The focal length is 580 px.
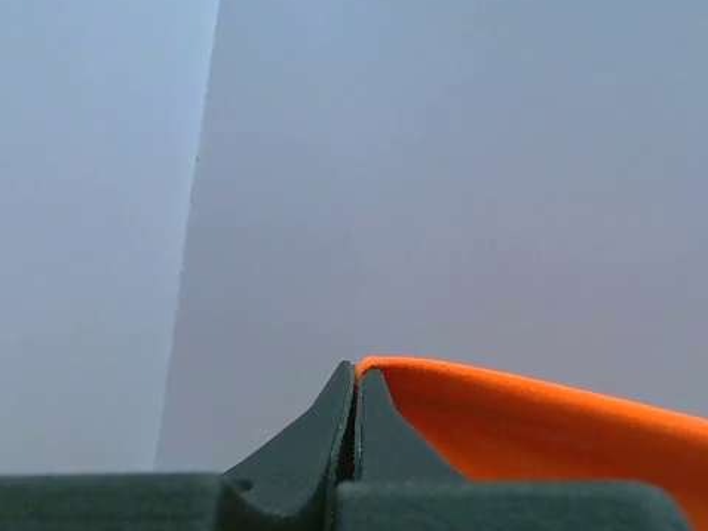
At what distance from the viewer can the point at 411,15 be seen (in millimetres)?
594

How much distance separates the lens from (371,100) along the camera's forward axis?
24.46 inches

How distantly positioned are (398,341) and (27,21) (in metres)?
0.455

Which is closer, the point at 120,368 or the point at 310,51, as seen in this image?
the point at 310,51

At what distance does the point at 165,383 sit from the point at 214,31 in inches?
17.09

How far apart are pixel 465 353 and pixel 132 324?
1.260 feet

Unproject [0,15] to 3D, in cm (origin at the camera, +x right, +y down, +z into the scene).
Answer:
(-26.6, -18.8, 46.3)

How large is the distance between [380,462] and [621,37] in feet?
1.933

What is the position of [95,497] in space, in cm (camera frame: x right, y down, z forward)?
(-1.5, 1.3, 3.3)

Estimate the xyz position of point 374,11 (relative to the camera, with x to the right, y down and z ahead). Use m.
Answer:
(0.022, -0.256, 0.604)

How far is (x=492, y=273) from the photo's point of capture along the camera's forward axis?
0.625 m

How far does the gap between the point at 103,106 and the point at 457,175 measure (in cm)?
35.2

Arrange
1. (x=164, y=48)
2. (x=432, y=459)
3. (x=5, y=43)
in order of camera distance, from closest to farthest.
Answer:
(x=432, y=459) → (x=5, y=43) → (x=164, y=48)

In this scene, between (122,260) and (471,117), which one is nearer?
(471,117)

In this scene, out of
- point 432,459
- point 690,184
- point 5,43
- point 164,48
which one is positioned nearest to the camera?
point 432,459

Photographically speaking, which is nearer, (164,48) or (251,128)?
(164,48)

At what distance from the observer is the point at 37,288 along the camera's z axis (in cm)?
55.1

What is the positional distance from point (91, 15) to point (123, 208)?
0.602 ft

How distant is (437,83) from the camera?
0.600m

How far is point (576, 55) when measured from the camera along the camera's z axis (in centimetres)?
56.6

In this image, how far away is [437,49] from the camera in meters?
0.594

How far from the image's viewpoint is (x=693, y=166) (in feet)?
1.844

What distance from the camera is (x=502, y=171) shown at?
0.603 m
